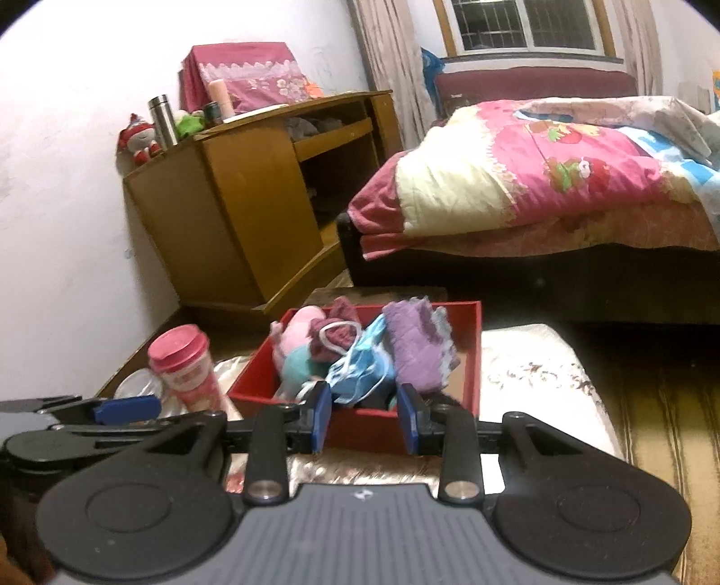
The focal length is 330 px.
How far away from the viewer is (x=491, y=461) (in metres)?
0.27

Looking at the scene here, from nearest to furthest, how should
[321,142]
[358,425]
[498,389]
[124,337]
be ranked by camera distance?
[358,425] < [498,389] < [124,337] < [321,142]

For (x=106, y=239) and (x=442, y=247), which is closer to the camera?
(x=442, y=247)

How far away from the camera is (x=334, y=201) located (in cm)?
155.0

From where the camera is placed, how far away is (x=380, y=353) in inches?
12.92

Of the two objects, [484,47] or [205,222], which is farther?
[484,47]

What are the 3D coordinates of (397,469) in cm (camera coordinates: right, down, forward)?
(3.5, 16.3, 32.0)

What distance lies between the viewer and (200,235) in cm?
85.1

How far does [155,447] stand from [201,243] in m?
0.93

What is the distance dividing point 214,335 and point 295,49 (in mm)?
1759

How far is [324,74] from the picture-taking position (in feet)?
6.14

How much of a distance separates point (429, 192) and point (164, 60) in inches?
48.57

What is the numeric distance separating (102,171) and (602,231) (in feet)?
4.32

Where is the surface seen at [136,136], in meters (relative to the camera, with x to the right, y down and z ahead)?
(-0.730, -0.565, 0.782)

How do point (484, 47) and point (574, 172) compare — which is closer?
point (574, 172)

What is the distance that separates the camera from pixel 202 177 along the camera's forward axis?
0.71 m

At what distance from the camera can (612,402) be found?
0.54 metres

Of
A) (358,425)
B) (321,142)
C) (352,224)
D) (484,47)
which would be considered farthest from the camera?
(484,47)

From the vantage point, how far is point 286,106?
0.87 meters

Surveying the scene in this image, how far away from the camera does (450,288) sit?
587 mm

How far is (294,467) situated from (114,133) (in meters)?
1.17

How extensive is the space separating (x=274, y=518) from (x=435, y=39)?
320.1 centimetres

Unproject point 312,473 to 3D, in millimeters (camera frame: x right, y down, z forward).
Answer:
(-55, 177, 334)
